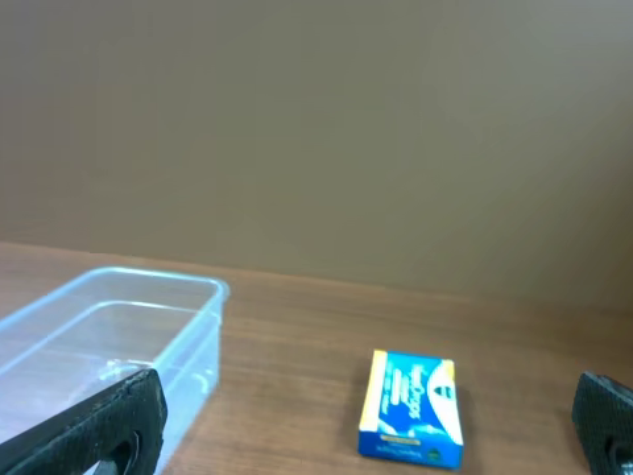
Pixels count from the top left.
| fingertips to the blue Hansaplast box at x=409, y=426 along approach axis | 0.173 metres |
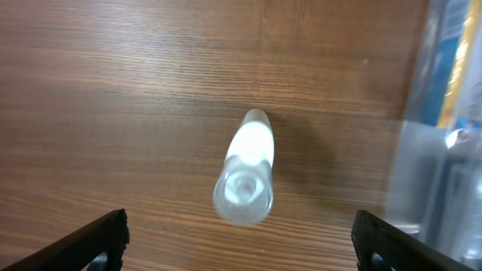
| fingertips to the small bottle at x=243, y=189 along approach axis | 0.025 metres |
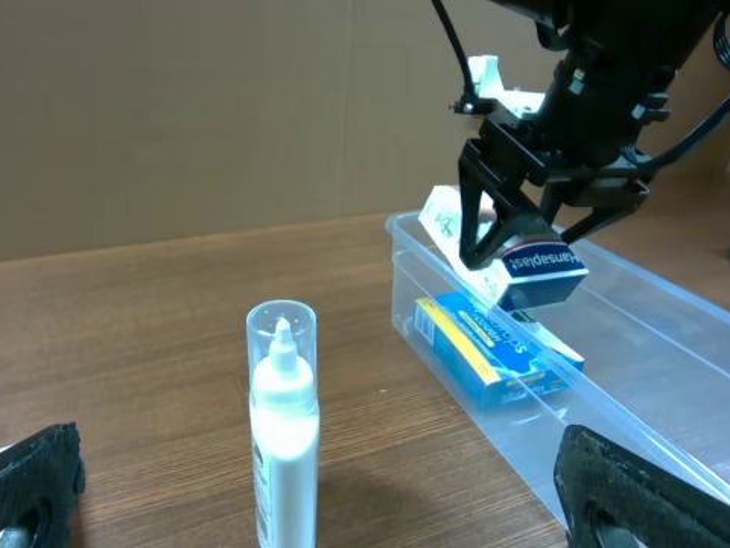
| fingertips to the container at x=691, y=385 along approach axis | 0.220 metres |
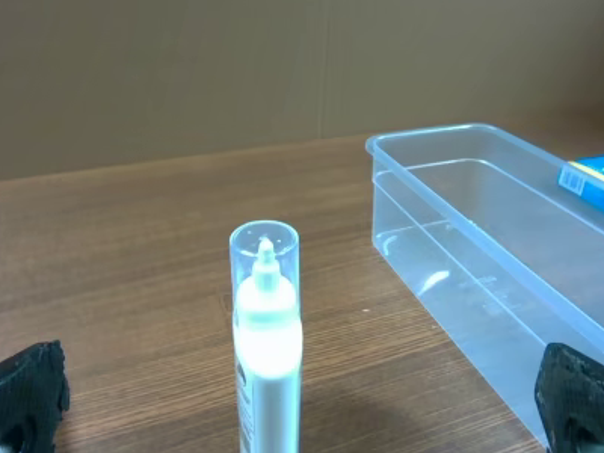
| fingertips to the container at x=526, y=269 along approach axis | 0.138 metres |
